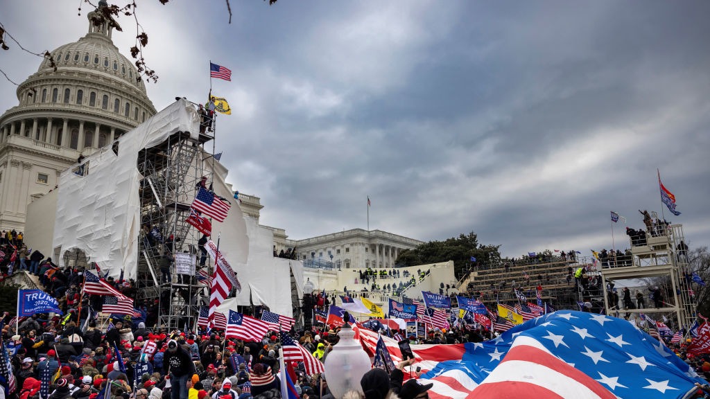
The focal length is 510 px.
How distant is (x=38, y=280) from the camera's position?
26.1 metres

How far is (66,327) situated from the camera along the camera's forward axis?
13.7m

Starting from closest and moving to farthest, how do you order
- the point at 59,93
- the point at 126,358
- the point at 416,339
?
the point at 126,358 < the point at 416,339 < the point at 59,93

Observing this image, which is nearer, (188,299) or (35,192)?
(188,299)

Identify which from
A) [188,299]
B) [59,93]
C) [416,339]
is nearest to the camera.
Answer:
[416,339]

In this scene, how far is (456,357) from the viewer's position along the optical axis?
12.9 metres

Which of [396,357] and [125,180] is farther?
[125,180]

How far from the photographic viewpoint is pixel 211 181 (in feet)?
104

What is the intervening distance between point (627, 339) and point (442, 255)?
61203mm

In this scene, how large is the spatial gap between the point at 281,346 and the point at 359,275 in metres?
51.0

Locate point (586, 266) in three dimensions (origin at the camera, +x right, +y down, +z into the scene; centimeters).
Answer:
(1998, 576, 4372)

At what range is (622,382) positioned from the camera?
8914mm

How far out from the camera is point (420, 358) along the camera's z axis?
12.8 meters

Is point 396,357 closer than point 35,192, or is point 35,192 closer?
point 396,357

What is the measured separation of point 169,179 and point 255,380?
76.6 feet

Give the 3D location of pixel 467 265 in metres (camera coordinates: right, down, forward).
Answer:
(14.93, 8.77, 67.25)

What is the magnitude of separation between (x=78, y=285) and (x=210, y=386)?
15.5 meters

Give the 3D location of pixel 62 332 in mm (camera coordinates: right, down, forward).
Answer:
(-7986, 3620, 13836)

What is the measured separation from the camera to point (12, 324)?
1398 centimetres

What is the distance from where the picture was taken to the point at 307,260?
2431 inches

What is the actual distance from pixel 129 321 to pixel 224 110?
54.2ft

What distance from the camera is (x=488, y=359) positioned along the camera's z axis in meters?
12.2

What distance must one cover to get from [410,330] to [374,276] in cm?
3191
